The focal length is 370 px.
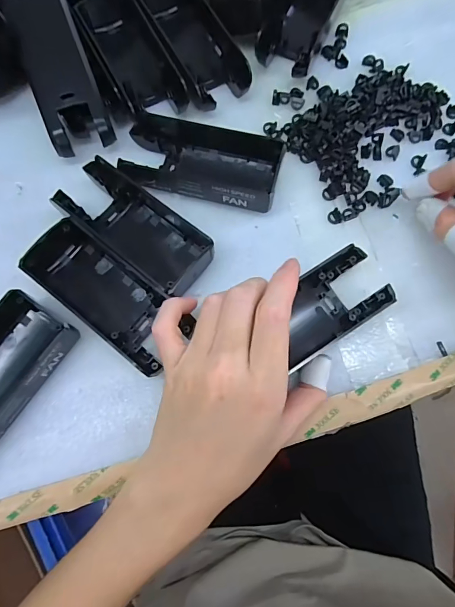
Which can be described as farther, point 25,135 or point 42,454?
point 25,135

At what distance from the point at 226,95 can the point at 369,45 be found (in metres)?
0.12

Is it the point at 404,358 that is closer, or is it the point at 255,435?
the point at 255,435

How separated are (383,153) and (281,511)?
0.38m

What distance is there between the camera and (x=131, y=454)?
22.2 cm

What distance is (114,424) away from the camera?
225 millimetres

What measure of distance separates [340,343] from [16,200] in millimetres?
247

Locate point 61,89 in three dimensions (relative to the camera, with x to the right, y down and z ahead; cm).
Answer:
(-11.2, -14.5, 25.3)

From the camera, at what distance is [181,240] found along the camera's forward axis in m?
0.25

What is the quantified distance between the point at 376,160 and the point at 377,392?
164 mm

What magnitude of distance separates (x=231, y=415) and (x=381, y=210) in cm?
17.9

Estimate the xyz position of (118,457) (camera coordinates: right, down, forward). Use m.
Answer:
(-0.065, 0.091, 0.222)

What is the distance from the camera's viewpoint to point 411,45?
30.2 centimetres

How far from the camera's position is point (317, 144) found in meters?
0.27

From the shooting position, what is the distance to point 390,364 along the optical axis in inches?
9.05

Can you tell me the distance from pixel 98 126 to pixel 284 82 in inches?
5.85

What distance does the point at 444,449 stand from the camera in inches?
35.91

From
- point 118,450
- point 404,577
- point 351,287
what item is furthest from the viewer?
point 404,577

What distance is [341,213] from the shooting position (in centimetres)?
25.8

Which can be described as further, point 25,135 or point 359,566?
point 359,566

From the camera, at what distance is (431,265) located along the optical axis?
0.813 ft

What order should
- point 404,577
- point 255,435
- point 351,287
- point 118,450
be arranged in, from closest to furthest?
point 255,435
point 118,450
point 351,287
point 404,577

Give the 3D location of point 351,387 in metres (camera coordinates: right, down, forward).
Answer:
(0.076, 0.051, 0.228)
